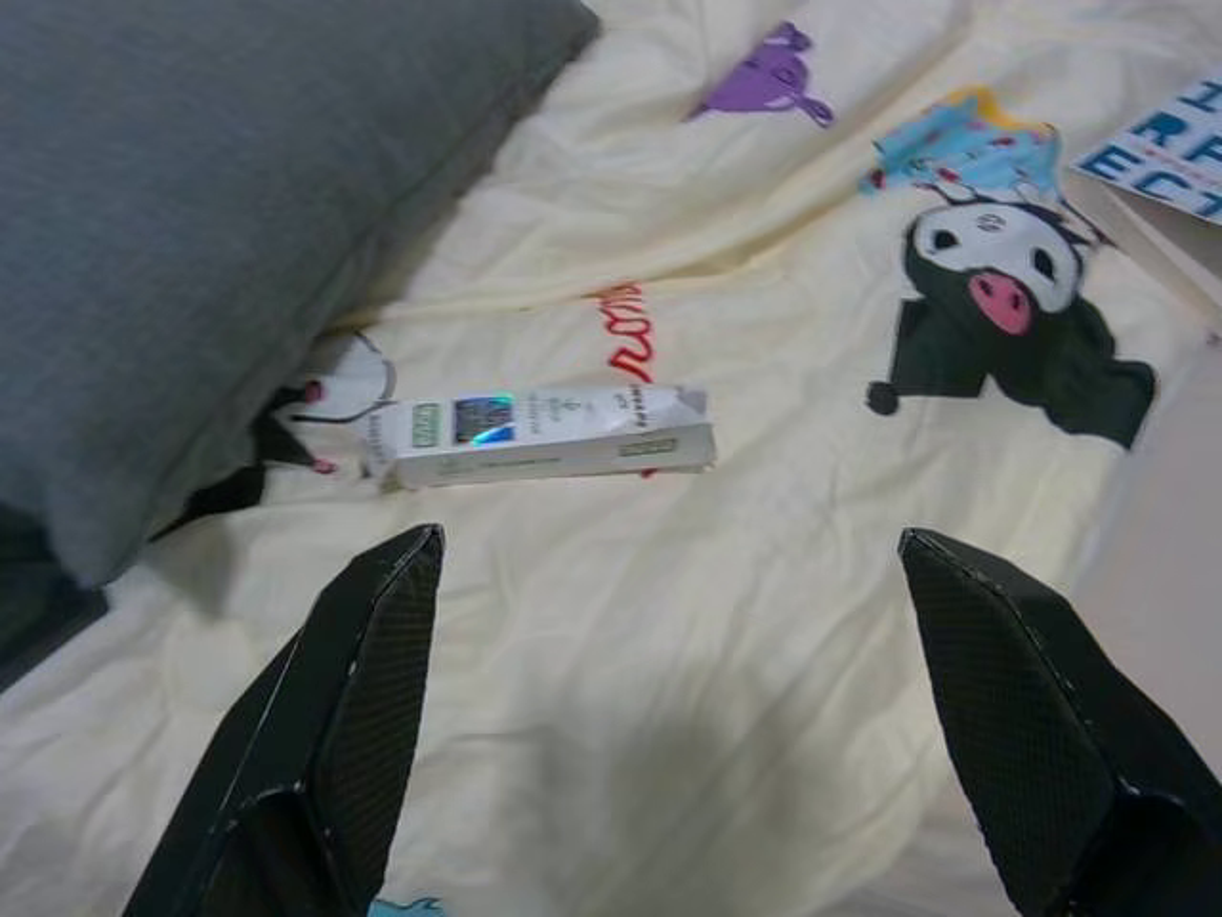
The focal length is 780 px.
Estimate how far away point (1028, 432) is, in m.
0.393
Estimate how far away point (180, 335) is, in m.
0.261
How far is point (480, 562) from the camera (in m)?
0.317
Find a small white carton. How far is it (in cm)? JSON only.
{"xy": [537, 434], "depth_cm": 31.2}
